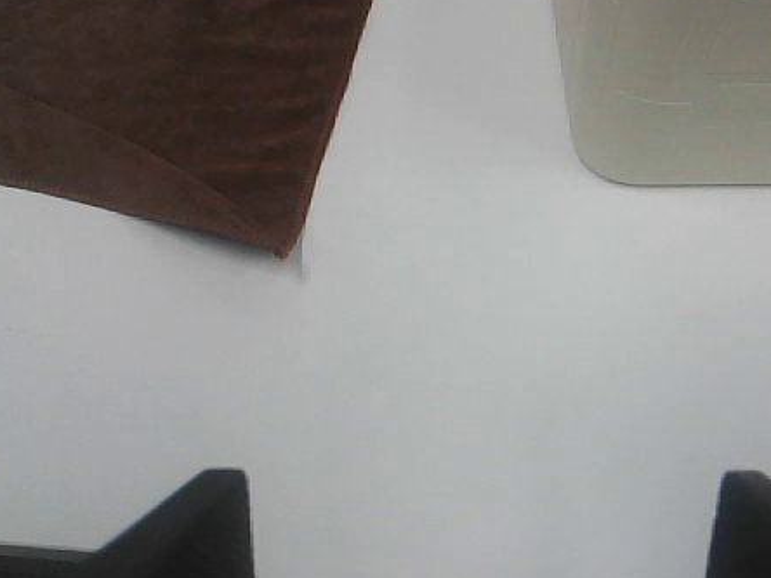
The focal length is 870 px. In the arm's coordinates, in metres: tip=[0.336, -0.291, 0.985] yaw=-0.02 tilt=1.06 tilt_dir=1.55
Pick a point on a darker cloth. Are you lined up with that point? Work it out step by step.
Darker cloth: at (151, 68)
Going straight down, the gripper lands: below the picture
Gap right in the picture ≈ -0.170 m
Gap up in the picture ≈ 0.349 m
Picture right, in the arm's axes = (cos(yaw), sin(yaw)) = (cos(-0.02), sin(-0.02)) = (1.000, -0.020)
Picture up, in the arm's axes = (-sin(yaw), cos(yaw)) = (0.020, 1.000)
Move = gap right × picture right + gap up × picture up = -0.170 × (1.000, -0.020) + 0.349 × (0.020, 1.000) = (-0.163, 0.352) m
New position = tip + move = (0.336, -0.291) + (-0.163, 0.352) = (0.173, 0.061) m
Distance to move = √((-0.163)² + 0.352²) = 0.388 m
Lined up (within 0.02 m)? 0.388 ≥ 0.02, so no
